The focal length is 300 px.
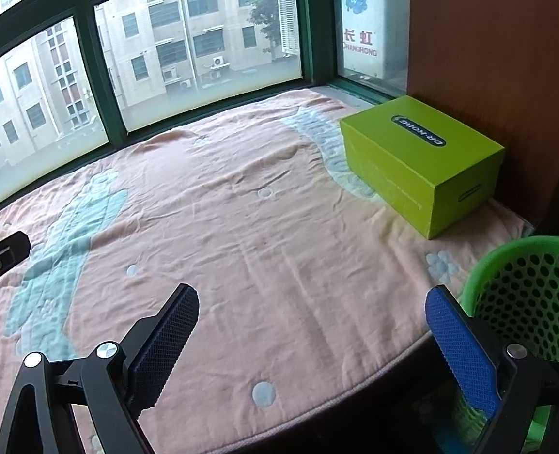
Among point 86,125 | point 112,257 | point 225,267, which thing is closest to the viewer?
point 225,267

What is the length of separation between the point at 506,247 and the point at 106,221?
61.8 centimetres

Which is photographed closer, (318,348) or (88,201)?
(318,348)

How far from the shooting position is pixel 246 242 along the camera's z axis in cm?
39.1

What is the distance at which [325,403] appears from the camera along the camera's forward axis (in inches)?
8.94

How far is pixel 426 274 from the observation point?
30.1 centimetres

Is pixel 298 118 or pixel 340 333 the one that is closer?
pixel 340 333

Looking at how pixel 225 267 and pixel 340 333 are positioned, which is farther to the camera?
pixel 225 267

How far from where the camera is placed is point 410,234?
0.35 m

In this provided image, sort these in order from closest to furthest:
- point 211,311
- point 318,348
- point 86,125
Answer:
point 318,348 < point 211,311 < point 86,125

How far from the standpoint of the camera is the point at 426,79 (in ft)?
1.29

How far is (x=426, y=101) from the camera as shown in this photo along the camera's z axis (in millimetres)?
414

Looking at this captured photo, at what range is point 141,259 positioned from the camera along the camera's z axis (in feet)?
1.30

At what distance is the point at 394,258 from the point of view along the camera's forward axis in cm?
32.9

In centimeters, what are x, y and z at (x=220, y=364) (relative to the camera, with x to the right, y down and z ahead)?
(-6.1, 13.6, 27.0)

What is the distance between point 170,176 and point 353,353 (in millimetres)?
457

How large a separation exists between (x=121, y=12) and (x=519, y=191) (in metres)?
0.91

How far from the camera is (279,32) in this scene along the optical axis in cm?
73.9

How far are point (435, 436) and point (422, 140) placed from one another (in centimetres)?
43.2

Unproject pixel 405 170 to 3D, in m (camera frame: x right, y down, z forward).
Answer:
(0.146, -0.065, 0.320)

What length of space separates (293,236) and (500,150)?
11.58 inches

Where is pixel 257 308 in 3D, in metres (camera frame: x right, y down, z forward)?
(-0.024, 0.087, 0.313)

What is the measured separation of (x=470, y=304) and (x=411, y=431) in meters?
0.27
